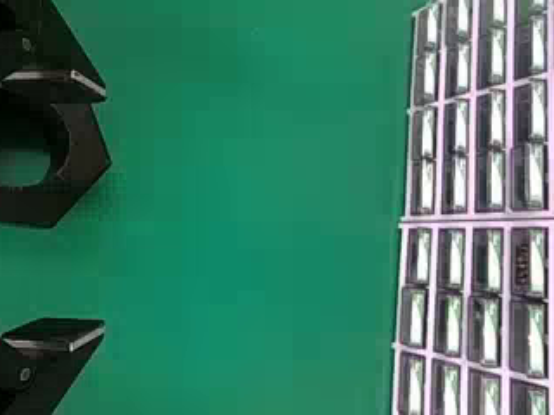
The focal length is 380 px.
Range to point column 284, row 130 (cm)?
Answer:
42 cm
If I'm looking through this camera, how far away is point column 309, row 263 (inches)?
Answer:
17 in
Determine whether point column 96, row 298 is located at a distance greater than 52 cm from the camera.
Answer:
nope
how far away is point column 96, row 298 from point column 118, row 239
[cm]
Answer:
5 cm
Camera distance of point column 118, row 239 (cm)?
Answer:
31 cm
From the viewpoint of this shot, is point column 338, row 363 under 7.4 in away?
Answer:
nope
